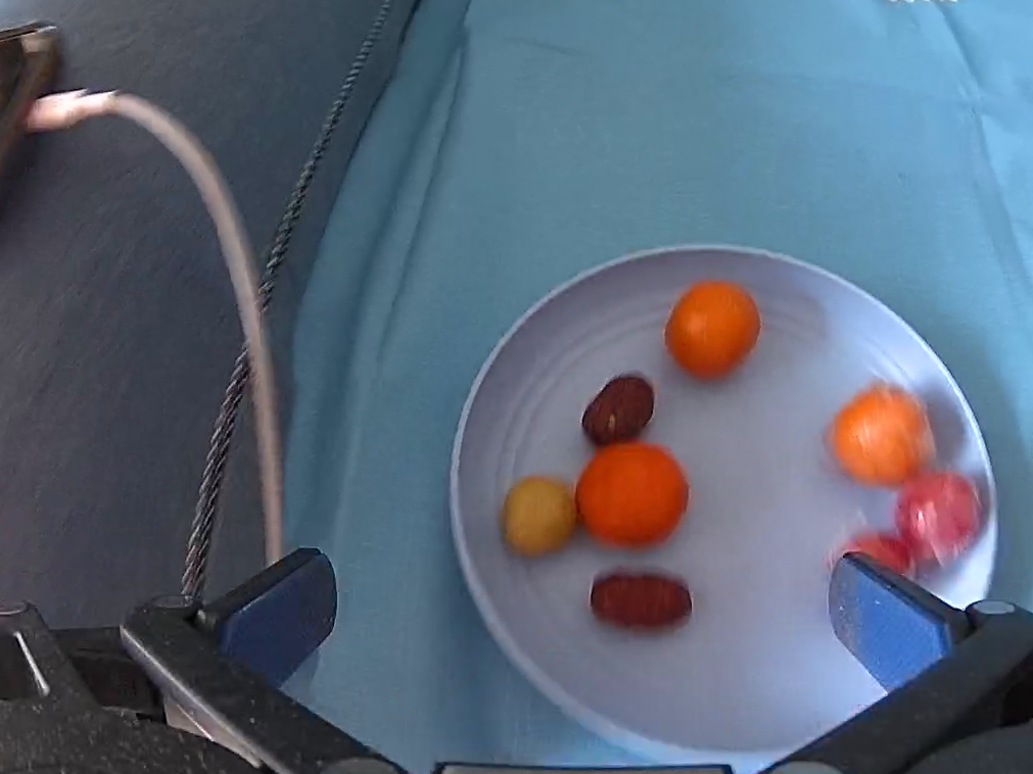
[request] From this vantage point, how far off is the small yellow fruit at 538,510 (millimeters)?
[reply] 253
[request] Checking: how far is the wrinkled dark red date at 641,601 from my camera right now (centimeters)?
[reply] 24
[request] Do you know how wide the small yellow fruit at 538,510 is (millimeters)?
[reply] 25
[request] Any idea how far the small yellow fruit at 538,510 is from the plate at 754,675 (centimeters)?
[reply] 9
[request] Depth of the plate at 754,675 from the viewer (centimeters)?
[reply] 24
